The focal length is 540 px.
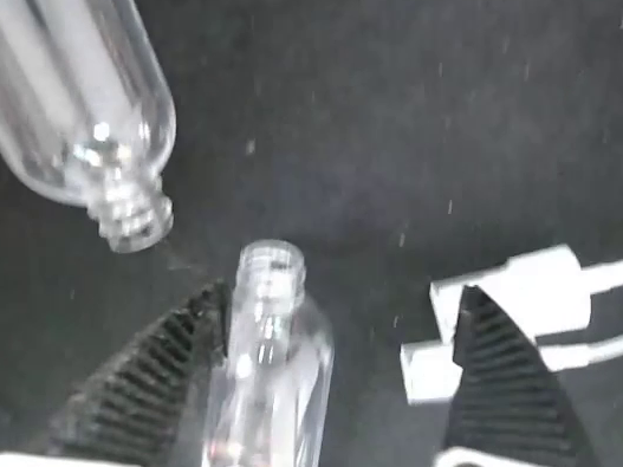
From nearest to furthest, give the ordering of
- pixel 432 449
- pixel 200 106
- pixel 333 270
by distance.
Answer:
pixel 200 106 < pixel 333 270 < pixel 432 449

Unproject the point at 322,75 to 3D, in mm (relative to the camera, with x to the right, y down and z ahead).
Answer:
(3, -41, 141)

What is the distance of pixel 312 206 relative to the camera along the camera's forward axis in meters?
0.159

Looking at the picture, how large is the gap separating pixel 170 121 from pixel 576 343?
146mm

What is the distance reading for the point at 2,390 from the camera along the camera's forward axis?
0.195 metres

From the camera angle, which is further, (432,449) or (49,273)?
(432,449)

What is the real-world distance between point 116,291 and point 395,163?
0.098 m

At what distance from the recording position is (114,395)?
92mm

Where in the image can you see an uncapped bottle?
(268, 368)

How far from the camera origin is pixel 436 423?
20.0 centimetres

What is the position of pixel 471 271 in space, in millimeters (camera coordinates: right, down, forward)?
(49, 12, 169)

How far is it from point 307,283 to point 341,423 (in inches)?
2.50

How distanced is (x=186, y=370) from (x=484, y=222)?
9.9cm

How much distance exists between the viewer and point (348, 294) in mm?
174

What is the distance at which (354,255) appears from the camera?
16.7 cm

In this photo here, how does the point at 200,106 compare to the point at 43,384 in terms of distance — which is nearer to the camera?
the point at 200,106

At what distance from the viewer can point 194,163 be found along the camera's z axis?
152 millimetres

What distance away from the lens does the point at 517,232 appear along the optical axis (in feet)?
0.532
